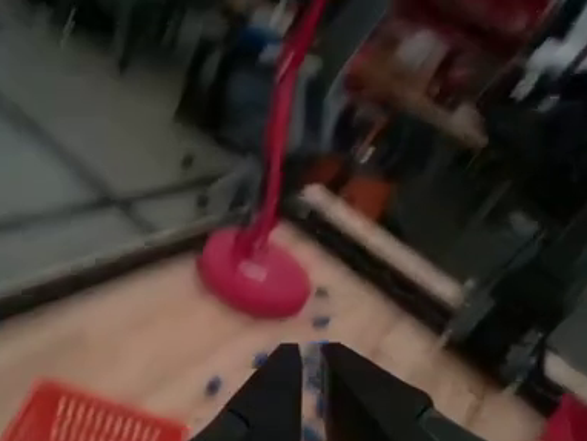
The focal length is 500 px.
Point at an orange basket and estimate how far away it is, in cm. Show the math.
Pixel: (71, 429)
Endpoints: (9, 424), (182, 424)
Apparent size = 182 - 9 = 173 px
Real size ≈ 11.2 cm
Depth = focal length * real size / apparent size = 500 * 11.2 / 173 = 32.4 cm
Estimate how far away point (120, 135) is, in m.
2.523
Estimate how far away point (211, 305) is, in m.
0.566
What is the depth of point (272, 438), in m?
0.063
